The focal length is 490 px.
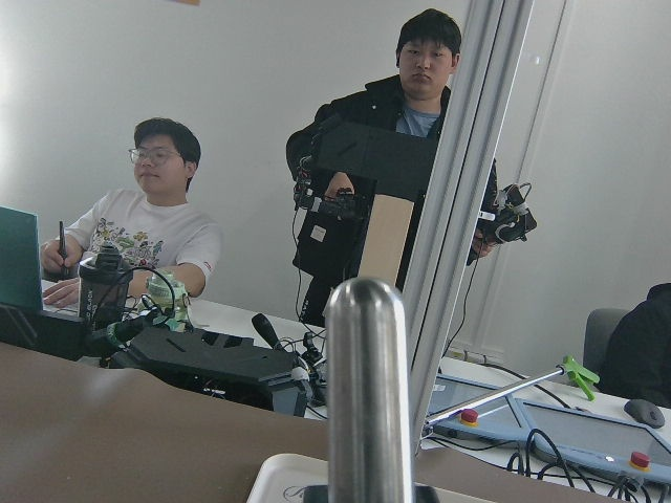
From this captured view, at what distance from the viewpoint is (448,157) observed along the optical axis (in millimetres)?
559

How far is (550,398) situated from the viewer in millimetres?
1157

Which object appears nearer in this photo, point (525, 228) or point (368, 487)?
point (368, 487)

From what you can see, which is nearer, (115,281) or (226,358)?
(226,358)

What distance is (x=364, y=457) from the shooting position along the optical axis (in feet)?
0.350

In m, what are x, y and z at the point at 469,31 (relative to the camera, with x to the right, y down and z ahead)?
(0.146, -0.244, 0.535)

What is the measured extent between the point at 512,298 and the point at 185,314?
198.3 centimetres

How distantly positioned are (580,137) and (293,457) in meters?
2.412

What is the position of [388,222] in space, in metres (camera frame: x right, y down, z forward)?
(0.127, -0.077, 1.182)

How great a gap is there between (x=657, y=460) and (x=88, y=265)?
3.670ft

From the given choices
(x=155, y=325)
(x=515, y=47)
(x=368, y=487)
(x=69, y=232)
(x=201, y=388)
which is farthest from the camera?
(x=69, y=232)

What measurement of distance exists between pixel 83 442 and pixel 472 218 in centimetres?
48.5

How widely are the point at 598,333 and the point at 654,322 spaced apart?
10.39 inches

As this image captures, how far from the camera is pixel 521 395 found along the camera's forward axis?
3.713 feet

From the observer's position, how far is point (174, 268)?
1375 millimetres

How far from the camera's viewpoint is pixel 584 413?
105.2 cm

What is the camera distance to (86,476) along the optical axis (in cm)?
45.9

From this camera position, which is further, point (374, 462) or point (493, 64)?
point (493, 64)

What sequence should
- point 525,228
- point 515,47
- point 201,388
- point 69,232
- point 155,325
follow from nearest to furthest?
point 515,47
point 201,388
point 155,325
point 525,228
point 69,232

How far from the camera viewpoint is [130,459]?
49.5 centimetres

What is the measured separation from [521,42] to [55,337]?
2.891 feet

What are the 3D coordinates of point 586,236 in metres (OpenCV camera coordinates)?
(1.277, -0.092, 2.486)

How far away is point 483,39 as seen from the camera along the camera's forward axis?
0.533 metres
